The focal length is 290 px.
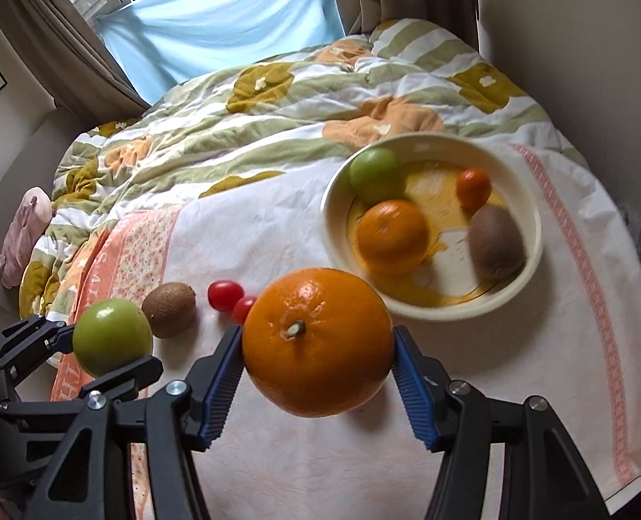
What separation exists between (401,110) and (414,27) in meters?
0.479

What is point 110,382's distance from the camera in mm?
107

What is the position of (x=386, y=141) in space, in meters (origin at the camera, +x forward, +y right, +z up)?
(0.274, 0.069, 0.123)

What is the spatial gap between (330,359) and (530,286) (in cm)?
21.1

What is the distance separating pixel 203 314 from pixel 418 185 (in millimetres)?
253

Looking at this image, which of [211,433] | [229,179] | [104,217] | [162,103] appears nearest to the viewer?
[211,433]

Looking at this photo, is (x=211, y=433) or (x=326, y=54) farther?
(x=326, y=54)

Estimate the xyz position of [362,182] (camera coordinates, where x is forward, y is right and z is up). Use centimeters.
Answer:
(24.3, 3.7, 6.8)

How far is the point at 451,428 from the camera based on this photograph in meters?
0.061

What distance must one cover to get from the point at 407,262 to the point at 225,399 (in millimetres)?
160

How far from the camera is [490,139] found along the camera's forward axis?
19.39 inches

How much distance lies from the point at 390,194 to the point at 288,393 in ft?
0.650

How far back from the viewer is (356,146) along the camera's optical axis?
23.34 inches

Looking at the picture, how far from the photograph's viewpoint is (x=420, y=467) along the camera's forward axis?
0.520 ft

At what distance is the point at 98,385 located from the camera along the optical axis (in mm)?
100

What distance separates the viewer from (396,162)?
0.237 metres

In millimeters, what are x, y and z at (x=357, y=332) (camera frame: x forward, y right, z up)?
(92, 12, -24)

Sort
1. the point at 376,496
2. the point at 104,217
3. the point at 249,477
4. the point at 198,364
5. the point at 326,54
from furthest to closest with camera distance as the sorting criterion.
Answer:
the point at 326,54 → the point at 104,217 → the point at 249,477 → the point at 376,496 → the point at 198,364

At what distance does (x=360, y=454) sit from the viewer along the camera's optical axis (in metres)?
0.175

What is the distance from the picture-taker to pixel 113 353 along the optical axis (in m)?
0.119

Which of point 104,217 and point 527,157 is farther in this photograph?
point 104,217

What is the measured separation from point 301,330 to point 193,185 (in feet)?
2.388
